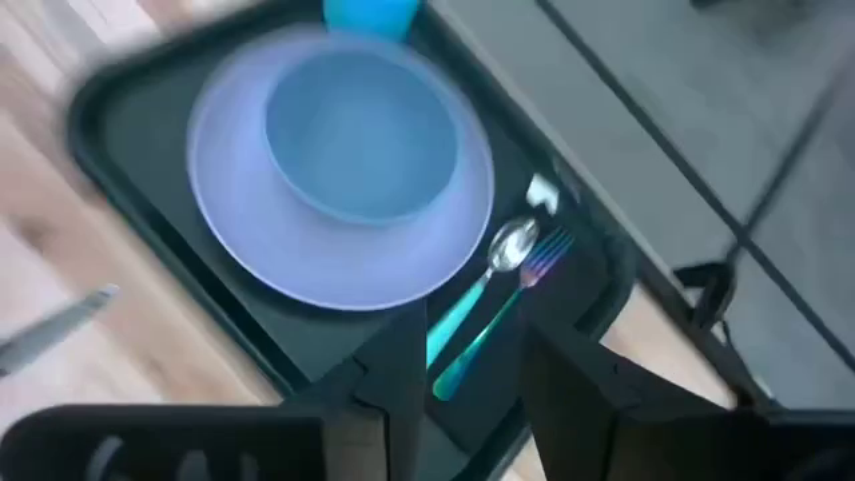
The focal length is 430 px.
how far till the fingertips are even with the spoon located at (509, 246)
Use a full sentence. Looking down the gripper's axis, the fingertips are behind the spoon located at (509, 246) by 29.0 cm.
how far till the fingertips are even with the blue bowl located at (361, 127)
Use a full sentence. Looking down the gripper's axis, the fingertips are behind the blue bowl located at (361, 127) by 27.6 cm.
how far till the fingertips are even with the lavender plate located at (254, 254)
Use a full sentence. Looking down the gripper's axis, the fingertips are behind the lavender plate located at (254, 254) by 19.6 cm.
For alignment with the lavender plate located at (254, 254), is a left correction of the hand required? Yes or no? yes
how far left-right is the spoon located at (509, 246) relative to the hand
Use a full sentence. The left-right offset of the spoon located at (509, 246) with respect to the end effector is 6.5 cm to the right.
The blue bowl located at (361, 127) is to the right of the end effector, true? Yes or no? no
